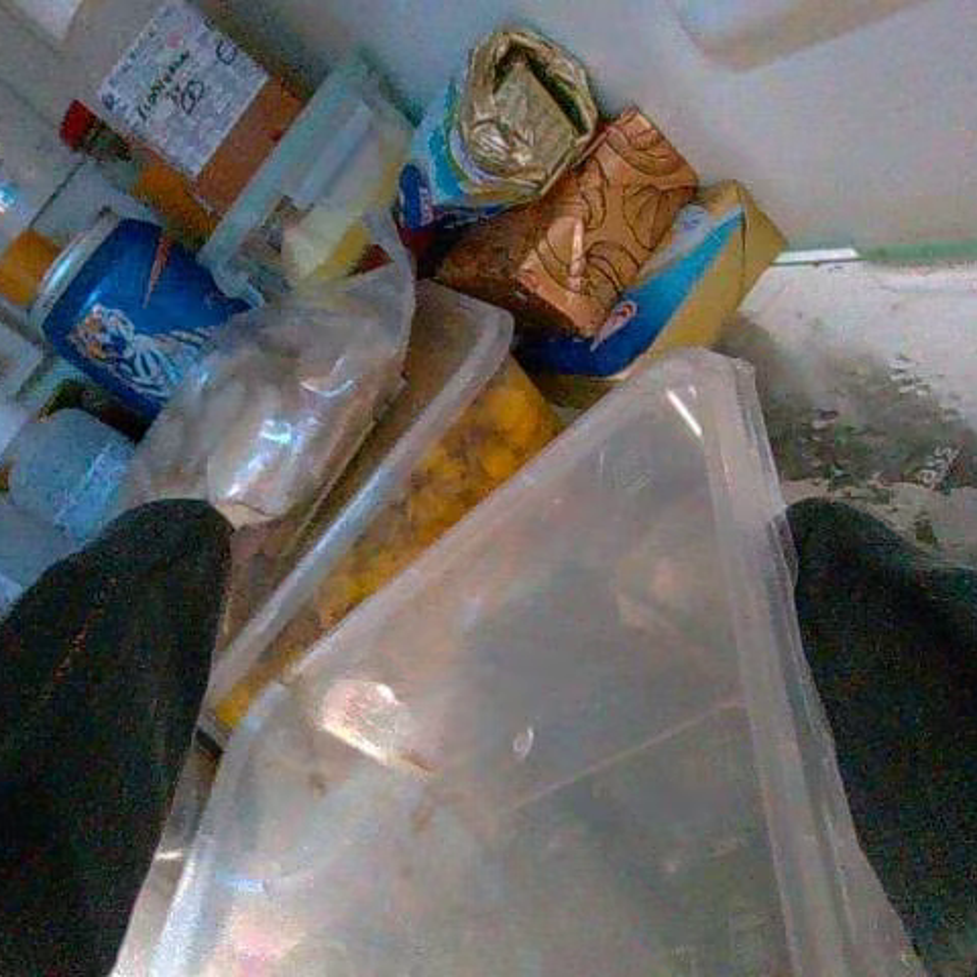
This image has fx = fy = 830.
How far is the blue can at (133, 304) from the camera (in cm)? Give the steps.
Real size ≈ 6.8 cm
Opposite edges: (79, 367), (181, 249)
Size in pixels = √((181 − 79)² + (367 − 249)²) = 156 px
Depth = focal length × real size ÷ size in pixels = 830 × 6.8 ÷ 156 = 36.2 cm
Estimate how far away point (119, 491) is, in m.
0.285
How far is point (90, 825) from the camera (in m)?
0.065
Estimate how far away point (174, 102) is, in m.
0.325
